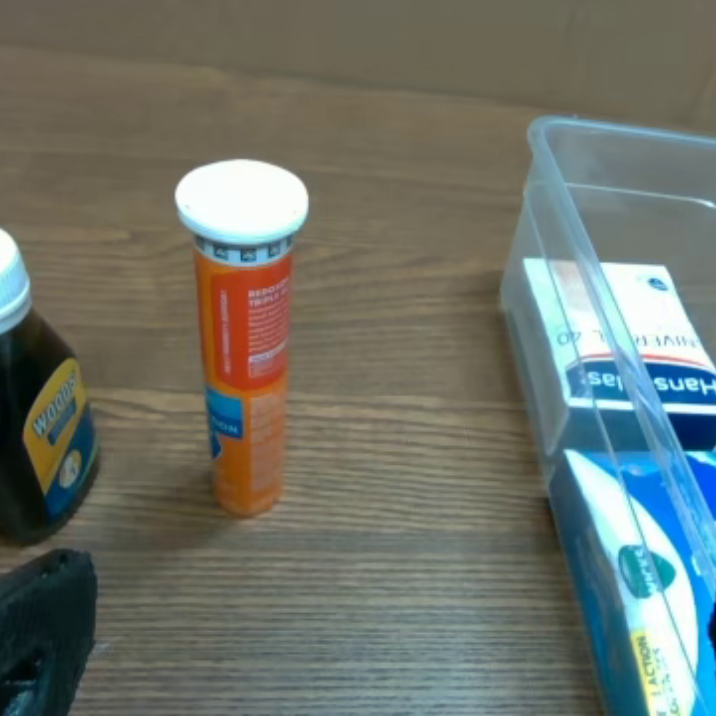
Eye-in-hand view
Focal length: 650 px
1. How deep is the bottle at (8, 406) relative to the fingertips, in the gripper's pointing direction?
9.4 cm
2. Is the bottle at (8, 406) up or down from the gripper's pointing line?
down
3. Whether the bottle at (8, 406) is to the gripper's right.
no
